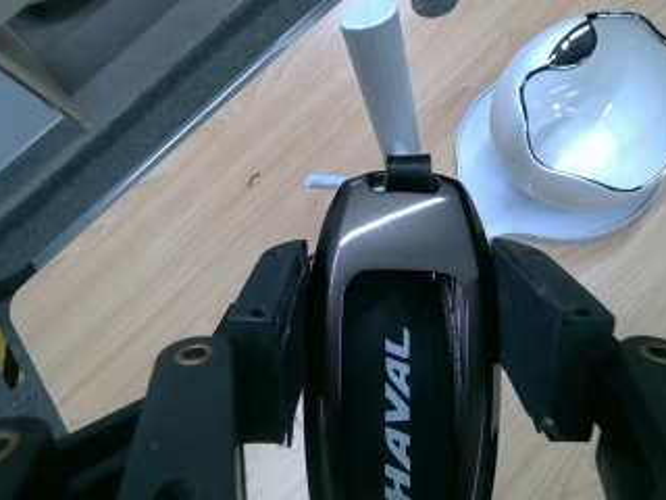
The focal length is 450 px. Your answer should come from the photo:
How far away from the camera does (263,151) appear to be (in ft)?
1.51

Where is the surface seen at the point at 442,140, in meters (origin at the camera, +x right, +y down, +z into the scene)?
(0.101, -0.101, 0.414)

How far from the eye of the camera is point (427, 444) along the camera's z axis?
9.1 centimetres

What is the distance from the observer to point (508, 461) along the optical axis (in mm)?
317

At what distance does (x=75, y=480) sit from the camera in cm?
6.4

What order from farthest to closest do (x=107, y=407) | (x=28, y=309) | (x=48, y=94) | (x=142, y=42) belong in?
(x=142, y=42)
(x=48, y=94)
(x=28, y=309)
(x=107, y=407)

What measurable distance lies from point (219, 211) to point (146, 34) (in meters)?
1.32

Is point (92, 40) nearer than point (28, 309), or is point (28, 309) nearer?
point (28, 309)

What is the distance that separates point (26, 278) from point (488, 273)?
145.6 centimetres

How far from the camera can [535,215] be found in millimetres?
358

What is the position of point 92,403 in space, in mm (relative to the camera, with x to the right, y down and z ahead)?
(-217, 138, 416)

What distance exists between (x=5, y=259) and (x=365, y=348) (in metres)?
1.53

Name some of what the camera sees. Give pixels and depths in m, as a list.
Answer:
- glossy black car key fob (402, 344): 0.092 m

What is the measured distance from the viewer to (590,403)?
0.07m

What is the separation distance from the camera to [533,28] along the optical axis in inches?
16.89

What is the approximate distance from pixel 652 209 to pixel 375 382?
0.36 m

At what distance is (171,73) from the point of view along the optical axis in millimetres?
1388

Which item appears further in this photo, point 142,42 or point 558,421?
point 142,42
